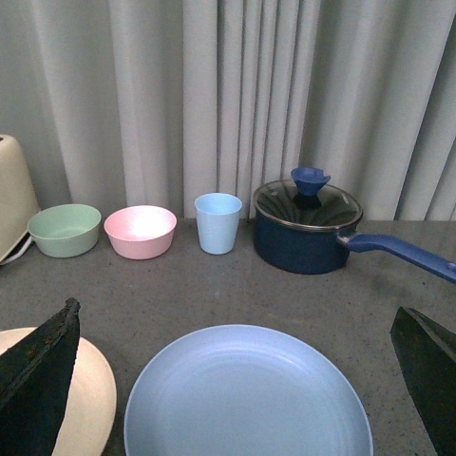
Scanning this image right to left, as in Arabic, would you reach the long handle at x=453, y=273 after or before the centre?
Before
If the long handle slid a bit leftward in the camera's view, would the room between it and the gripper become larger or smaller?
Smaller
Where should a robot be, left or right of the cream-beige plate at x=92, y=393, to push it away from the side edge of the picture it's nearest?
Left
